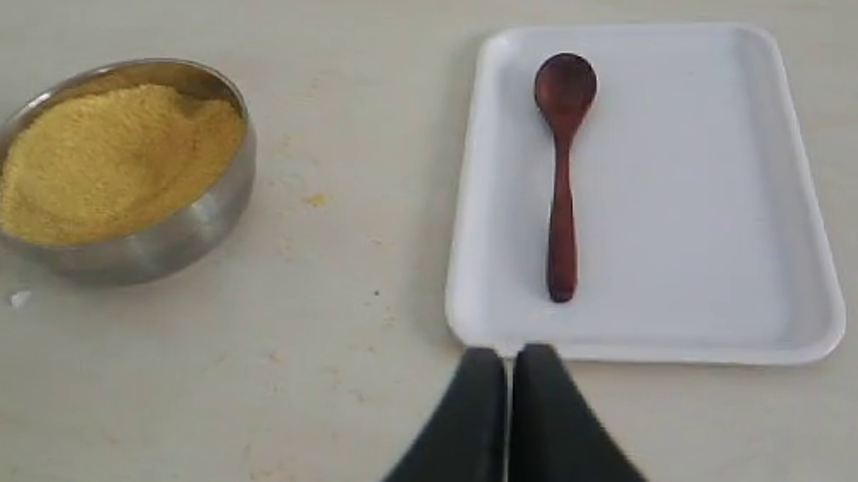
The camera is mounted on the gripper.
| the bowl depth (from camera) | 41.7 centimeters |
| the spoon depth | 52.8 centimeters |
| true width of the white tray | 19.6 centimeters |
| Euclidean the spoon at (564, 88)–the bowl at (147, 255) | 25.8 centimeters |
